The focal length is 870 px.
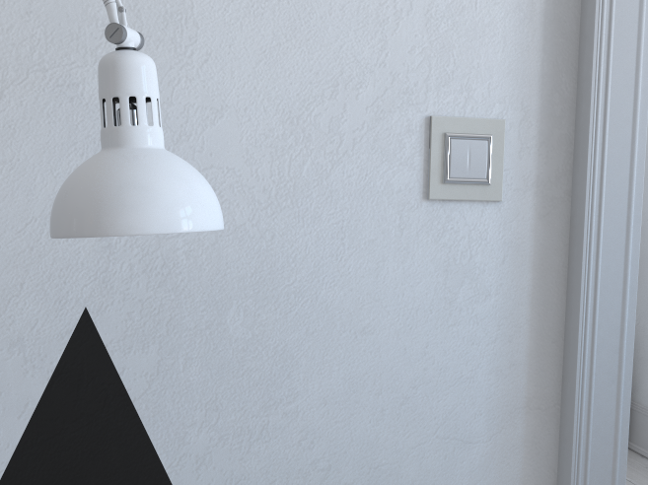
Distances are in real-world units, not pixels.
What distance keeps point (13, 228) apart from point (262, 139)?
38 centimetres

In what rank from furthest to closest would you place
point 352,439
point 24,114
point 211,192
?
point 352,439
point 24,114
point 211,192

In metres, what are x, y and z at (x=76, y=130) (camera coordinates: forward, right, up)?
(1.27, -0.35, 0.16)

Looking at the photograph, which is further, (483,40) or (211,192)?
(483,40)

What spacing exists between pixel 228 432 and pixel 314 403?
14 centimetres

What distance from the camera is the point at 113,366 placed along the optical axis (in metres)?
1.30

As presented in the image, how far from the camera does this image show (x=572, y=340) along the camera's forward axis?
139 centimetres

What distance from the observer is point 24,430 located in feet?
4.19

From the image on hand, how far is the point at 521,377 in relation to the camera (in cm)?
141

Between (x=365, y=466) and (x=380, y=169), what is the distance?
471 mm

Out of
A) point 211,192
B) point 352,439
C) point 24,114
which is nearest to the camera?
point 211,192

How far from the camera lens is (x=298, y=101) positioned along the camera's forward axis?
1325mm

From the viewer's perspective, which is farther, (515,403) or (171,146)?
(515,403)

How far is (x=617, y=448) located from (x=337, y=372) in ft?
1.58

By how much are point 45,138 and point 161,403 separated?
42 centimetres

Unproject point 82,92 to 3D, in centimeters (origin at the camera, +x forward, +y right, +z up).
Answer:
(127, -34, 21)

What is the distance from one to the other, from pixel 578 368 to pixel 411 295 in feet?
0.97

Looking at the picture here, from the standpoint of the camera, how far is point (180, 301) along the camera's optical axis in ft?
4.29

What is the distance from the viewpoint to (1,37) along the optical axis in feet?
4.10

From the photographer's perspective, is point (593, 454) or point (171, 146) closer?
point (171, 146)

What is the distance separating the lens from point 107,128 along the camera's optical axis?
1030 mm

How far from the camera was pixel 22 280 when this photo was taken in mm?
1267

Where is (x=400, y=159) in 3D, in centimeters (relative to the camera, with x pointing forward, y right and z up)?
(136, 12, 13)
